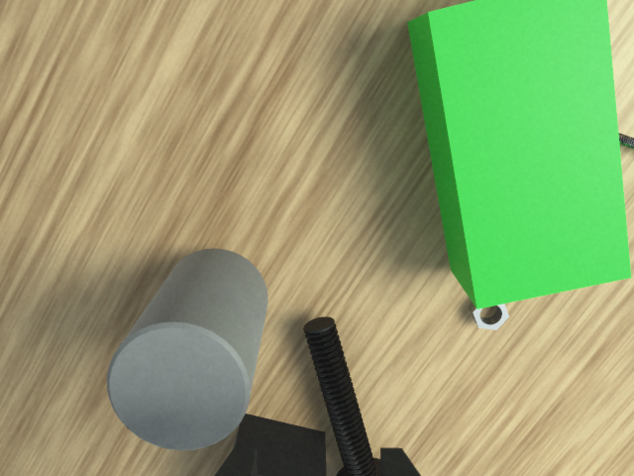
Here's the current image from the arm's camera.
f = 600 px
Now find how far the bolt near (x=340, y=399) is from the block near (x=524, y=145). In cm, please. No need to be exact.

Around 9cm

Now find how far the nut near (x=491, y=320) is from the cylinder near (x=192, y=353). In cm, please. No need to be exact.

Around 10cm

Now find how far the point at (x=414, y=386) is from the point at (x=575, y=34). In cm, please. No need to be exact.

Around 11cm

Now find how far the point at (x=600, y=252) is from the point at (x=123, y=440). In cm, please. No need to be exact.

Around 16cm

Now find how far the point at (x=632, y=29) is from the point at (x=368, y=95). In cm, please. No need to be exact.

Around 7cm

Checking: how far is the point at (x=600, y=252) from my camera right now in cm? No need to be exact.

Around 15cm

